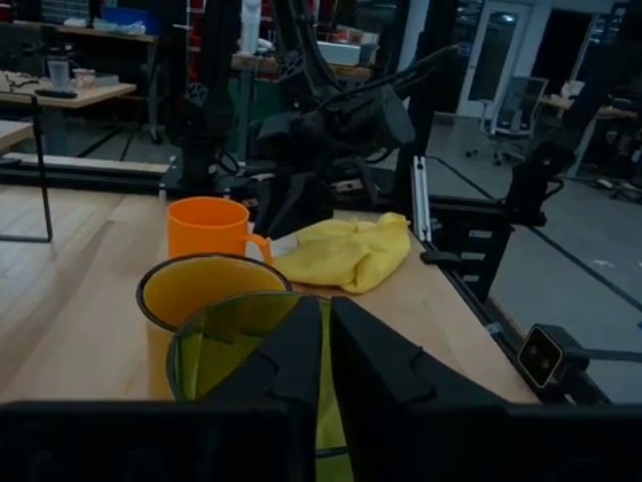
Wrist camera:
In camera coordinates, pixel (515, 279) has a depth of 261 centimetres.
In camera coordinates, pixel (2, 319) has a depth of 39 centimetres.
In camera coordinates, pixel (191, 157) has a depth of 71 centimetres.
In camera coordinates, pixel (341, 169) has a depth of 47 centimetres.
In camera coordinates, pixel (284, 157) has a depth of 51 centimetres.
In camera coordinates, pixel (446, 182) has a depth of 368 centimetres.
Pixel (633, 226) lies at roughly 381 centimetres from the camera.
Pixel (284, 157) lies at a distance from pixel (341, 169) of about 8 centimetres.
